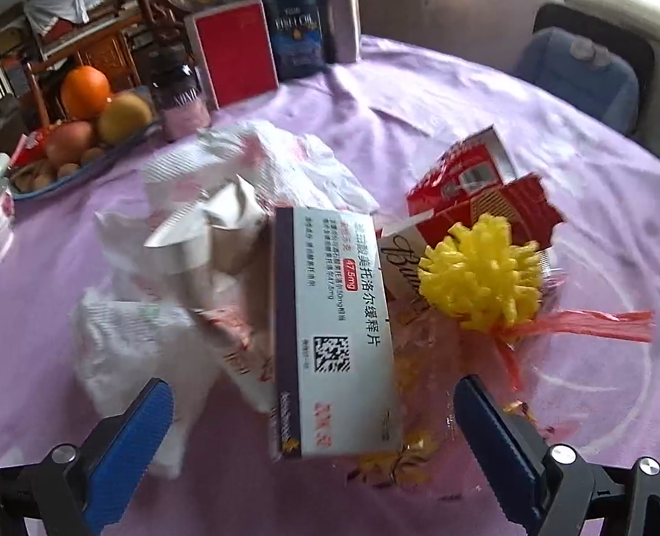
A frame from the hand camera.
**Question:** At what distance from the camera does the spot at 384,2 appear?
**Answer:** 1294mm

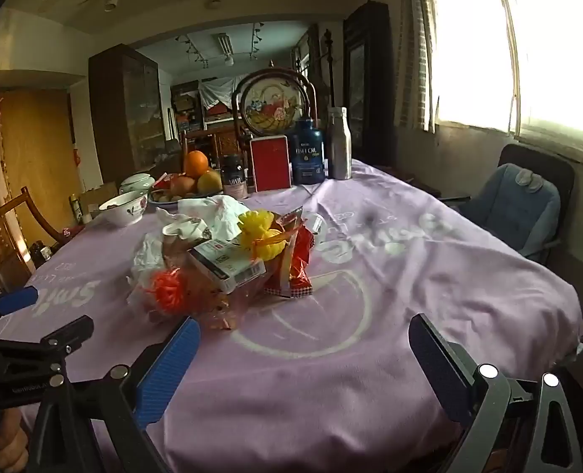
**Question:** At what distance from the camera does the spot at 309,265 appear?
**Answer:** 349mm

